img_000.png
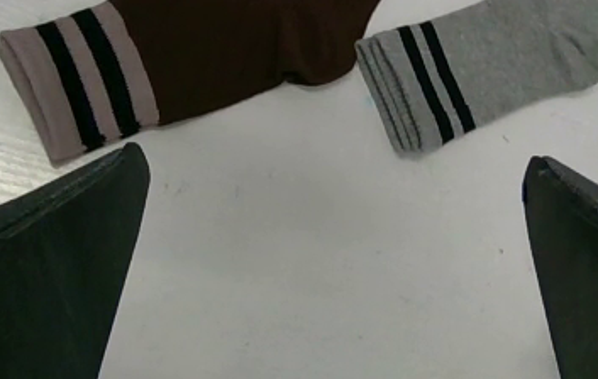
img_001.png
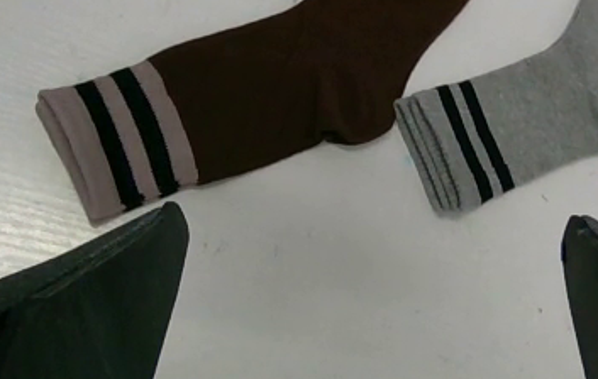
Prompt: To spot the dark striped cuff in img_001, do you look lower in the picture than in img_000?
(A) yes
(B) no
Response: A

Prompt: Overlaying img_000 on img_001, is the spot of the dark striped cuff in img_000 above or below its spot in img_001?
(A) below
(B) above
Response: B

